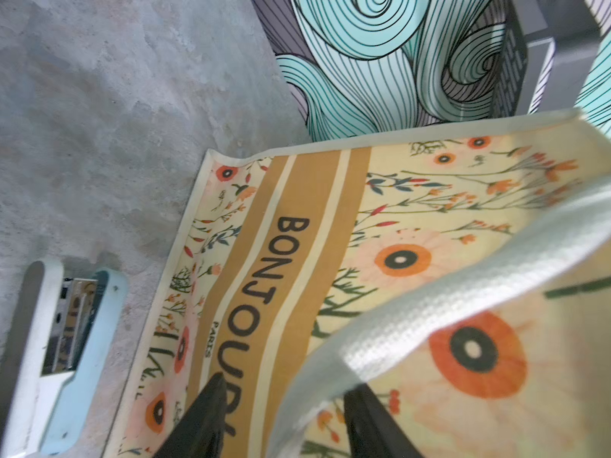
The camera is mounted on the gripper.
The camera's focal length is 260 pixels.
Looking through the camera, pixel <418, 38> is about 46 cm away.
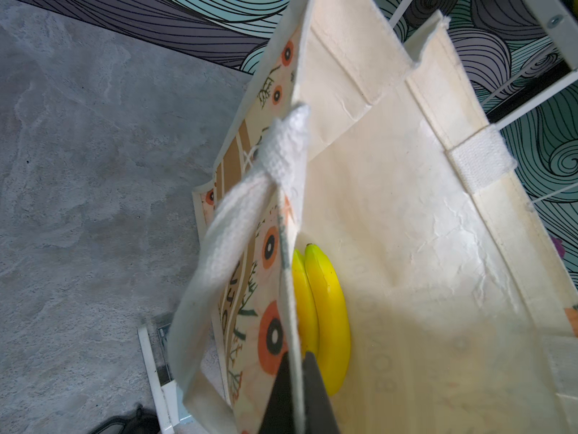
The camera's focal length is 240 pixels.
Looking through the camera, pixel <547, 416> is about 17 cm away.
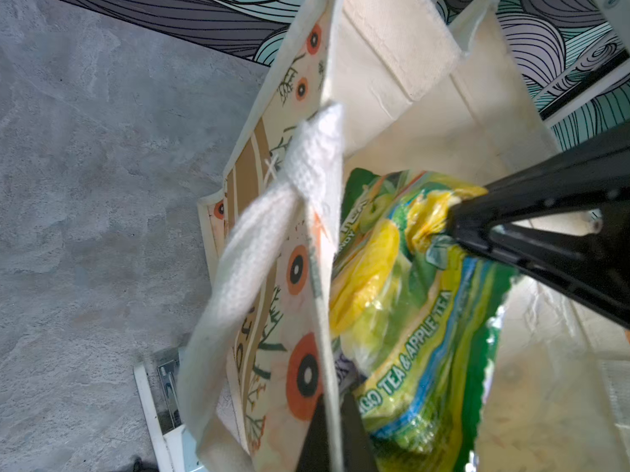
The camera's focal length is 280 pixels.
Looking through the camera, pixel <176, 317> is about 31 cm away.
